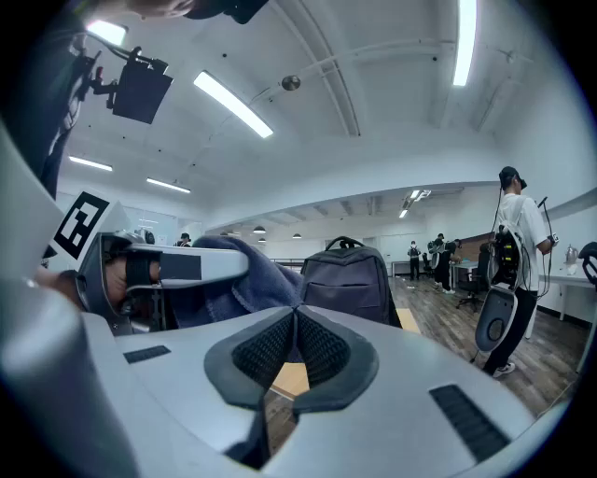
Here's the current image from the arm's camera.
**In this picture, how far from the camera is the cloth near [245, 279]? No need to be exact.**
Approximately 14 cm.

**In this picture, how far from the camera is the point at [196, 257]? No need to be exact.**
Approximately 10 cm.

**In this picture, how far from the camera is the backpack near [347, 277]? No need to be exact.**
Approximately 43 cm.

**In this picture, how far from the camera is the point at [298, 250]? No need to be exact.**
Approximately 550 cm.

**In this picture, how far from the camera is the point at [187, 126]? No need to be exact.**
Approximately 209 cm.

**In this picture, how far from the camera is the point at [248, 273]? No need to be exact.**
Approximately 14 cm.

